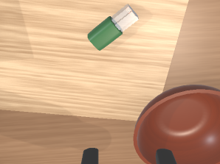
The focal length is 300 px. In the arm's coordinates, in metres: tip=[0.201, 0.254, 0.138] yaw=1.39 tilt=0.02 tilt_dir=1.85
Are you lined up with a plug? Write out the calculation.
Plug: pixel (112, 27)
Spot straight below the gripper: (111, 23)
Offset right in the image ≈ 0.001 m
Offset up in the image ≈ -0.003 m
Image right, in the arm's axes = (cos(yaw), sin(yaw)) = (cos(1.39), sin(1.39)) = (0.180, 0.984)
Image up, in the arm's axes = (-sin(yaw), cos(yaw)) = (-0.984, 0.180)
Move = offset right · image right + offset up · image up = 0.001 · (0.180, 0.984) + (-0.003) · (-0.984, 0.180) = (0.003, 0.000) m
Goal = tip + move = (0.201, 0.254) + (0.003, 0.000) = (0.204, 0.254) m
Length of the move = √(0.003² + 0.000²) = 0.003 m
Lined up (within 0.02 m)? 0.003 < 0.02, so yes
